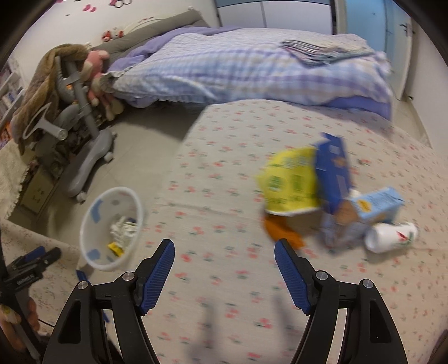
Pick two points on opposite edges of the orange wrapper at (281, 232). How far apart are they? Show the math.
Real size ≈ 2.6 cm
Endpoints: (272, 240), (289, 226)
Apparent size = √((289 - 272)² + (240 - 226)²) = 22 px
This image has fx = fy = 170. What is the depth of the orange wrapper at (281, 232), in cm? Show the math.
Distance = focal length · real size / apparent size = 170 · 2.6 / 22 = 20.1 cm
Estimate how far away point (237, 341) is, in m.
0.15
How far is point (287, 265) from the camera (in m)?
0.09
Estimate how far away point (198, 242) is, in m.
0.23
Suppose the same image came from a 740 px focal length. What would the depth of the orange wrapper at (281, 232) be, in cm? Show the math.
Distance = focal length · real size / apparent size = 740 · 2.6 / 22 = 87.5 cm
